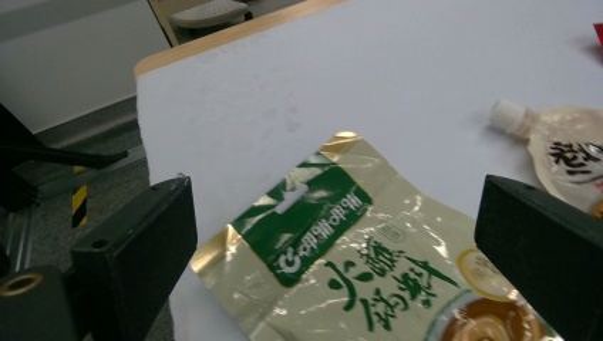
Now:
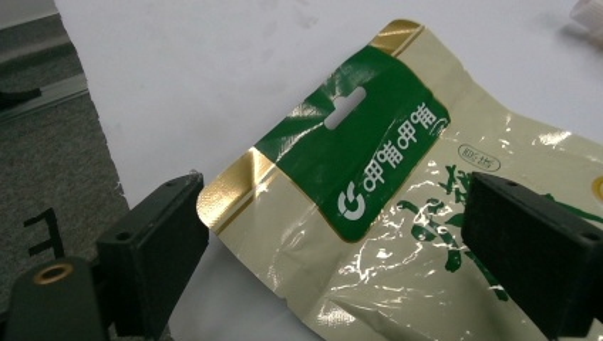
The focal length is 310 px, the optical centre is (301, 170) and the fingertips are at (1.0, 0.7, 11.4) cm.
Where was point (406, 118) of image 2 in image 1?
[337, 203]
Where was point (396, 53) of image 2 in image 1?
[336, 157]
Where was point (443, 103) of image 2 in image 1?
[368, 191]
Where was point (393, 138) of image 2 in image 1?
[326, 217]
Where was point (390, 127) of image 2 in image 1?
[324, 210]
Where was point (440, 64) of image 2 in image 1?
[369, 163]
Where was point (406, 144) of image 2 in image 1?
[336, 221]
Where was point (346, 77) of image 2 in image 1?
[294, 177]
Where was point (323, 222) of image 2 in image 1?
[268, 273]
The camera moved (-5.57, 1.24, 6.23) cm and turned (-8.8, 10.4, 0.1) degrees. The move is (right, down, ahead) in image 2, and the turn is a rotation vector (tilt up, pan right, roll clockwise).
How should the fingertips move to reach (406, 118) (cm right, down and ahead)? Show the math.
In image 1: (337, 203)
Lens distortion: small
With the camera's turn undone = (337, 203) rotated by (8.8, -10.4, -0.1) degrees = (280, 155)
Disparity in x = 280 − 406 = -126 px
Pixels from centre = 280 − 301 = -21 px
Depth = (focal length × move right − pixels from centre × move ahead) ÷ disparity = (310 × (-5.57) − (-21) × 6.23) ÷ (-126) = (-1726.7 − (-130.83)) ÷ (-126) = -1595.87 ÷ (-126) = 12.7 cm
Right of the camera = (x − centre x) × depth ÷ focal length = (406 − 301) × 12.7 ÷ 310 = 4.3 cm
Down from the camera = (y − centre y) × depth ÷ focal length = (118 − 170) × 12.7 ÷ 310 = -2.1 cm
Offset = (right, down, depth) − fingertips = (4.3, -2.1, 12.7) − (1.0, 0.7, 11.4) = (3.3, -2.8, 1.3) cm
Between the fingers? no
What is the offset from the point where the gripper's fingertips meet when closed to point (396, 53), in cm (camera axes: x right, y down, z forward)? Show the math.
In image 1: (336, 157)
Lens distortion: small
With the camera's turn undone = (336, 157) rotated by (8.8, -10.4, -0.1) degrees = (279, 109)
Disparity in x = 279 − 396 = -117 px
Pixels from centre = 279 − 301 = -22 px
Depth = (focal length × move right − pixels from centre × move ahead) ÷ disparity = (310 × (-5.57) − (-22) × 6.23) ÷ (-117) = (-1726.7 − (-137.06)) ÷ (-117) = -1589.64 ÷ (-117) = 13.6 cm
Right of the camera = (x − centre x) × depth ÷ focal length = (396 − 301) × 13.6 ÷ 310 = 4.2 cm
Down from the camera = (y − centre y) × depth ÷ focal length = (53 − 170) × 13.6 ÷ 310 = -5.1 cm
Offset = (right, down, depth) − fingertips = (4.2, -5.1, 13.6) − (1.0, 0.7, 11.4) = (3.2, -5.8, 2.2) cm
Between the fingers? no
